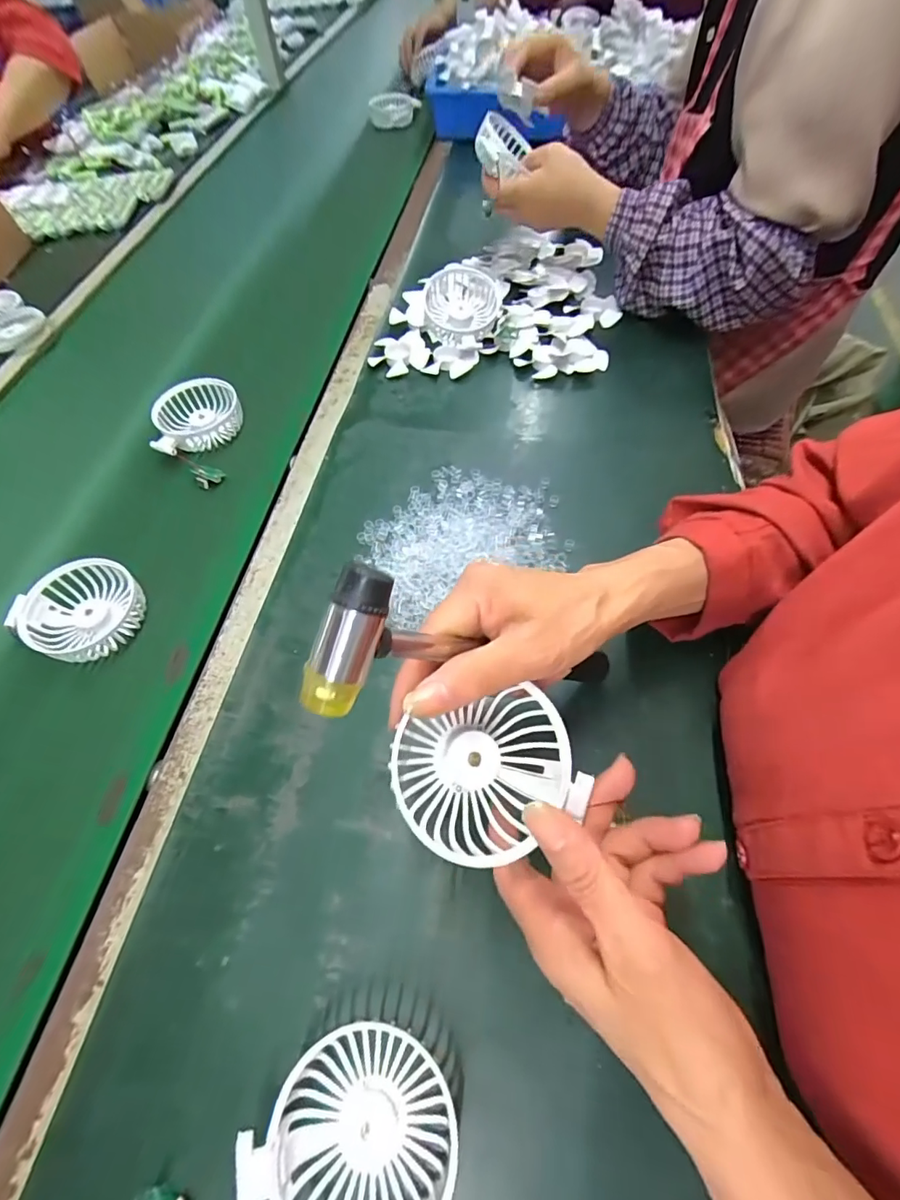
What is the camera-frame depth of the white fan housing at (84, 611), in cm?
42.1
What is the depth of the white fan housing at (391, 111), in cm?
97.9
